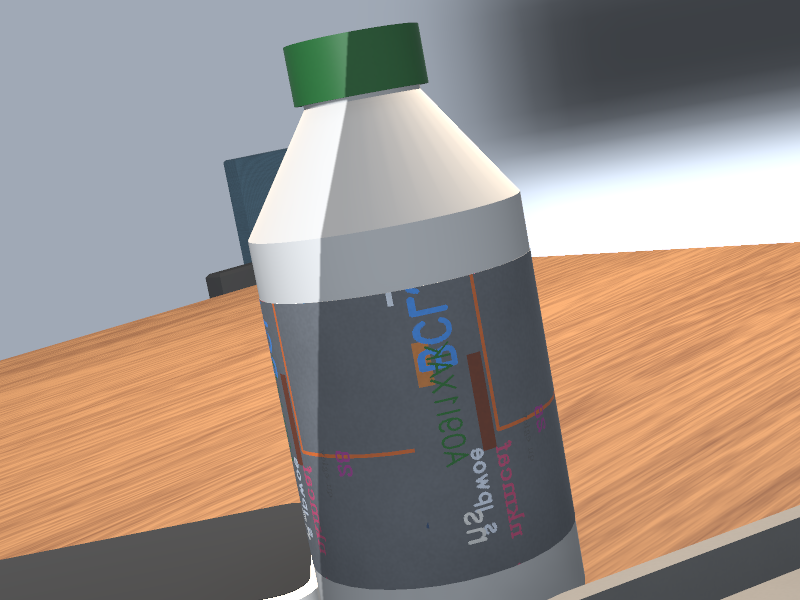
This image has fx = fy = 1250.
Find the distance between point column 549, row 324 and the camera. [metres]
0.59 m.
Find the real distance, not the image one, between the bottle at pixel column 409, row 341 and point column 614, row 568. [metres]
0.08 m.
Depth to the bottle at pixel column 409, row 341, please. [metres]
0.25 m.
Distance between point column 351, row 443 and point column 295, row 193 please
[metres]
0.05 m.
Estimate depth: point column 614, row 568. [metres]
0.29 m.
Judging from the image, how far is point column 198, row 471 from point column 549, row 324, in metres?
0.21 m.
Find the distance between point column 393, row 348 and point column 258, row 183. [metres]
2.94 m.
